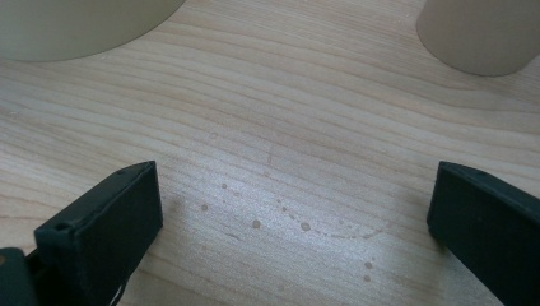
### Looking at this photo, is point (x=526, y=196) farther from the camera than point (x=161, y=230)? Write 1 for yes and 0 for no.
0

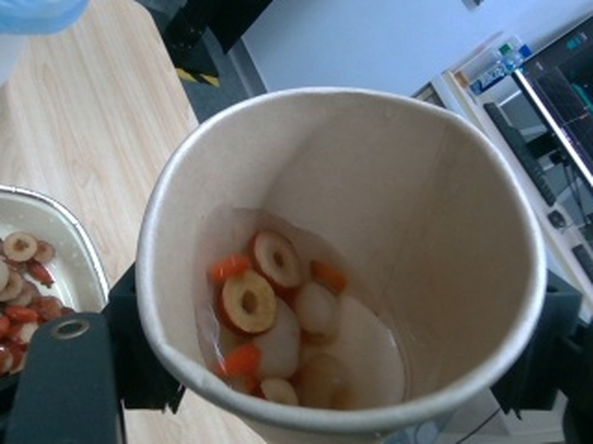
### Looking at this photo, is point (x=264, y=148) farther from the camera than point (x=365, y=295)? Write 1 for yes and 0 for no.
0

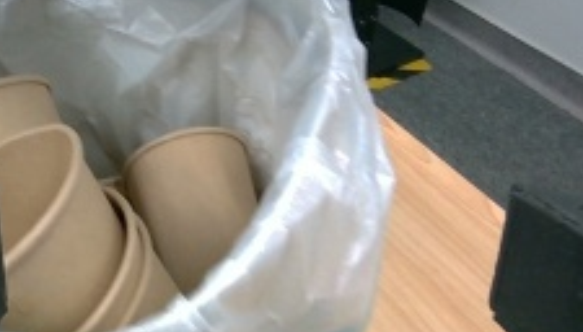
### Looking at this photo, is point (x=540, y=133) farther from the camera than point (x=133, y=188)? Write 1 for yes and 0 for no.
1

